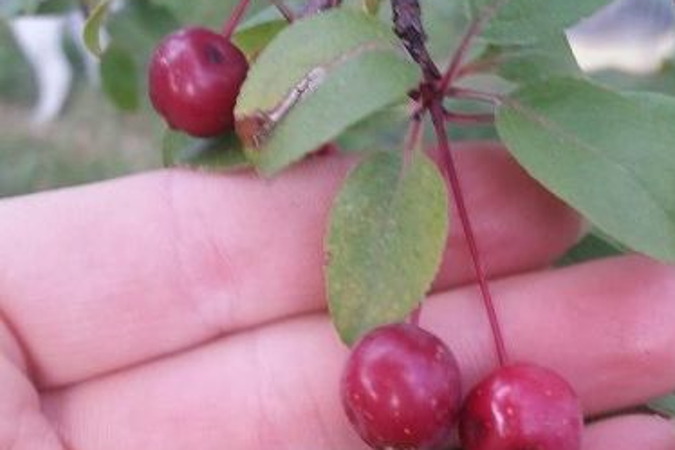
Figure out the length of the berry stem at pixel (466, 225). ~2.9 cm.
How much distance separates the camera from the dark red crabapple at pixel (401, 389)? ~23.6 cm.
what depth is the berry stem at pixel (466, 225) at ~24.4 cm.
